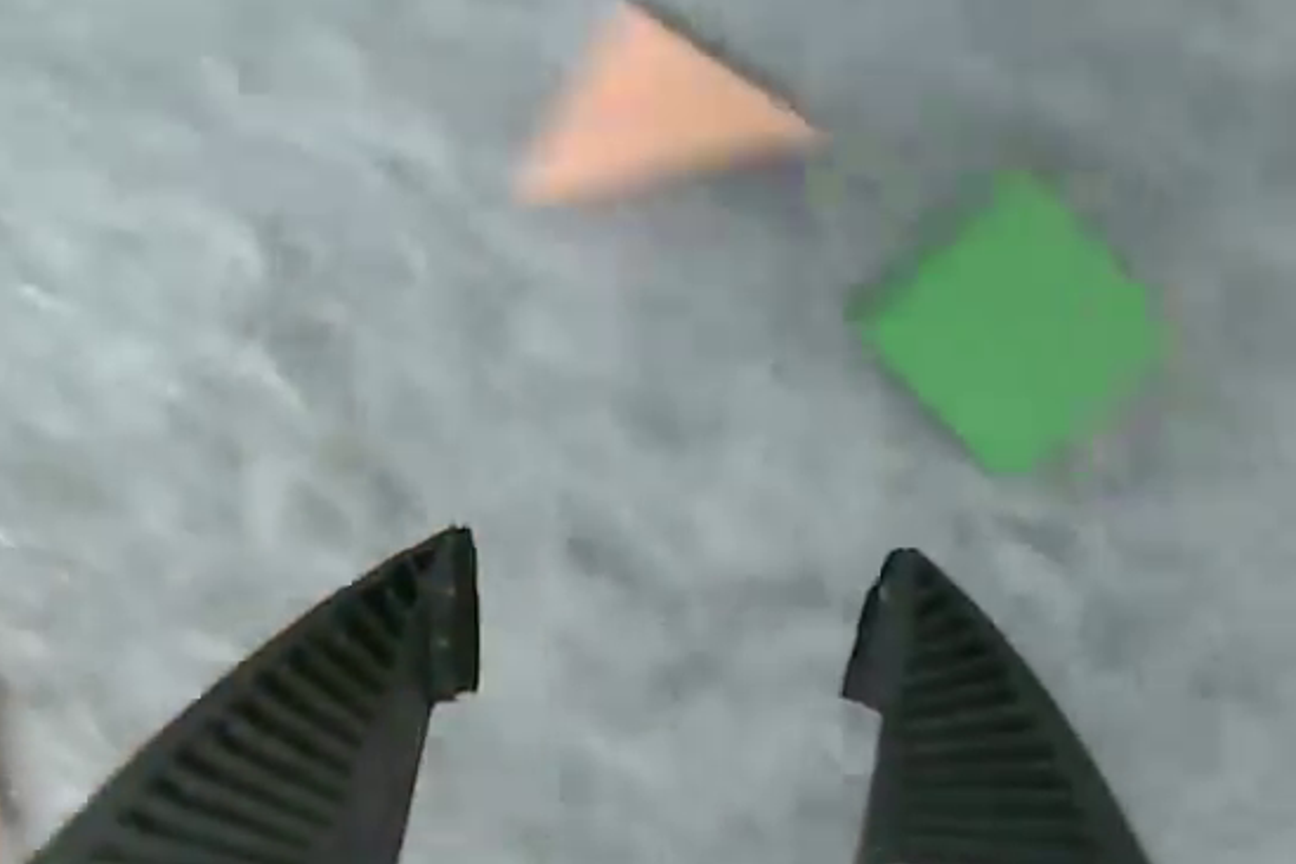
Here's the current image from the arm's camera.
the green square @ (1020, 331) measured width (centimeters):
3.7
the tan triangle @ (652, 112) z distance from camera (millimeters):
170
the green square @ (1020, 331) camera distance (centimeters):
17.3
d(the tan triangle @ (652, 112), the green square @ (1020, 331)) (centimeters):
6.9
